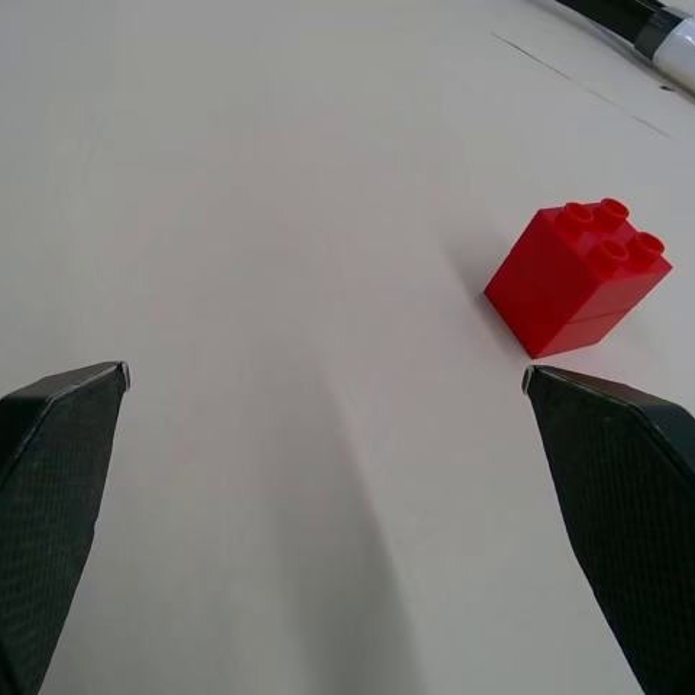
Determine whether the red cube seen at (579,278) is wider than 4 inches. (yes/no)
No.
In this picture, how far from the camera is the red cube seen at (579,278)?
6.5 inches.
